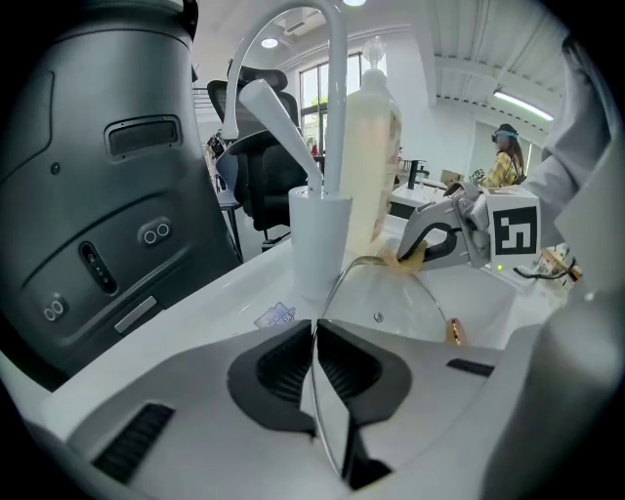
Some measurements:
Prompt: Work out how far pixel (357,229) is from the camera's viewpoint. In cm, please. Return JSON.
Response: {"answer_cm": 20.8}

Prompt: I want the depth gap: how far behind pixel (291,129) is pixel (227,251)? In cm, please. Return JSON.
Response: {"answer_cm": 28.9}

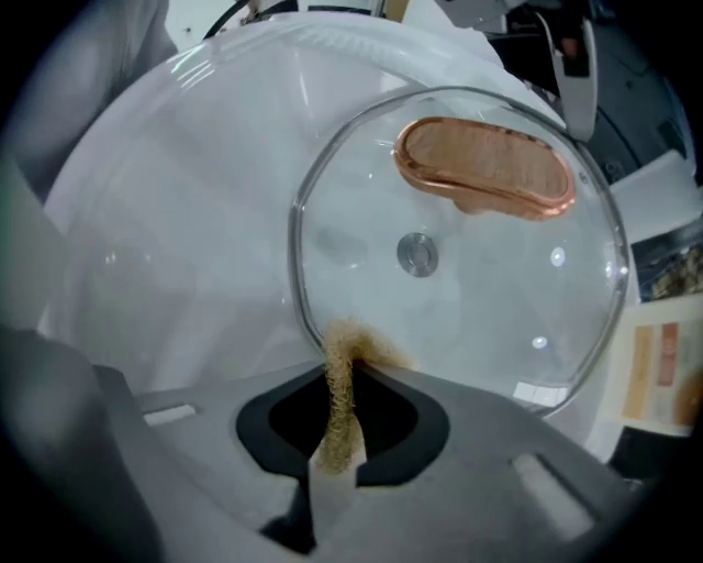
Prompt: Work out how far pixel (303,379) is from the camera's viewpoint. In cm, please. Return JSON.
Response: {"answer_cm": 7.4}

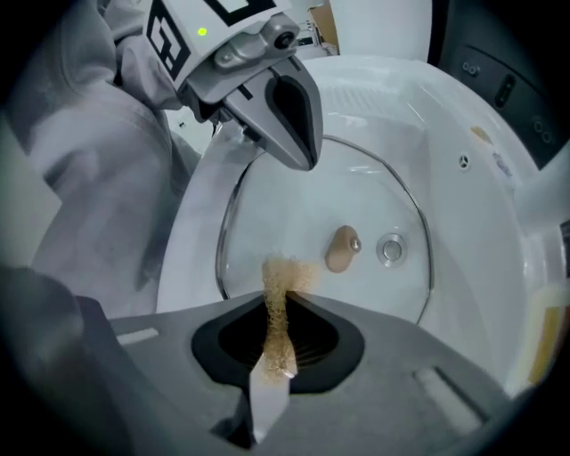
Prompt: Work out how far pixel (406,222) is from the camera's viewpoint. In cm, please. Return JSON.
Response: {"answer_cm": 19.9}

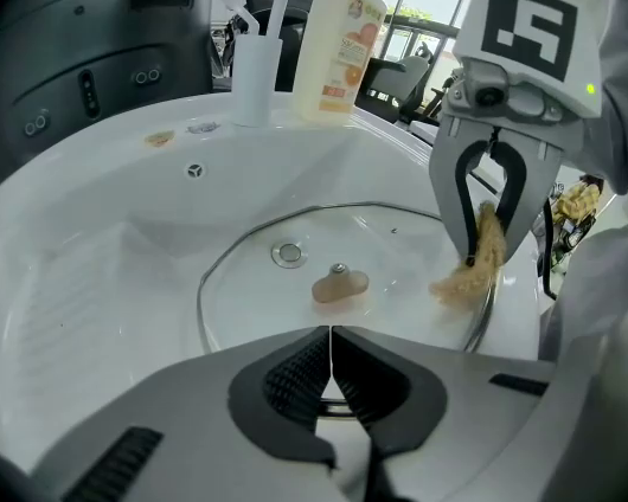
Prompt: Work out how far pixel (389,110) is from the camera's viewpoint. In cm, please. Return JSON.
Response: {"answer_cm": 55.3}

